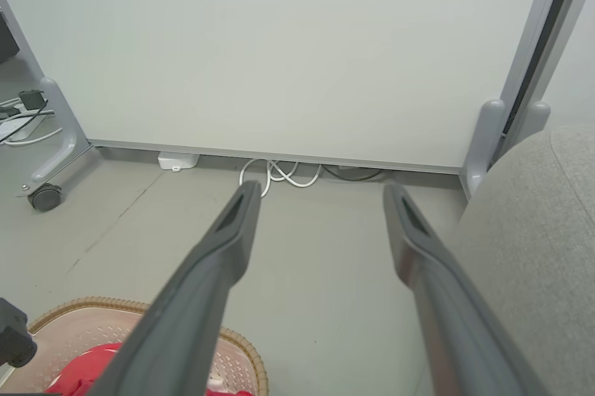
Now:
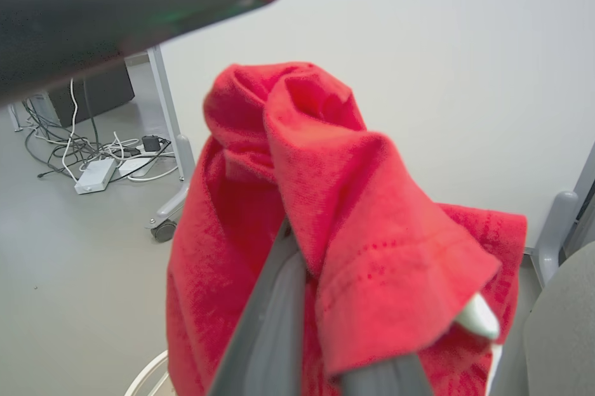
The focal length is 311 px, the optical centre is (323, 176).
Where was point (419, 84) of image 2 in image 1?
out of view
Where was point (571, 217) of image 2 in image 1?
[498, 130]
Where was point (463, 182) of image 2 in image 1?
[384, 100]
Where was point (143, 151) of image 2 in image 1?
[24, 110]
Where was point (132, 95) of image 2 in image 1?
[16, 49]
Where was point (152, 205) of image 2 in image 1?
[27, 169]
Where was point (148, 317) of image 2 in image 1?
[26, 299]
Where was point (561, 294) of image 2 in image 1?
[484, 207]
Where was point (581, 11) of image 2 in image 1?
out of view
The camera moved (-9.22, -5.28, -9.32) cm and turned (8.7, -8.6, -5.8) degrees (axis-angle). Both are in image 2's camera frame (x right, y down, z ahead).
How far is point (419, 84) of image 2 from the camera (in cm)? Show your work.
In image 1: out of view, so can't triangulate
Estimated depth ~ 61.3 cm
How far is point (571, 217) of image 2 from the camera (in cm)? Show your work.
In image 1: (498, 130)
Lens distortion: too large to triangulate
Estimated depth ~ 64.2 cm
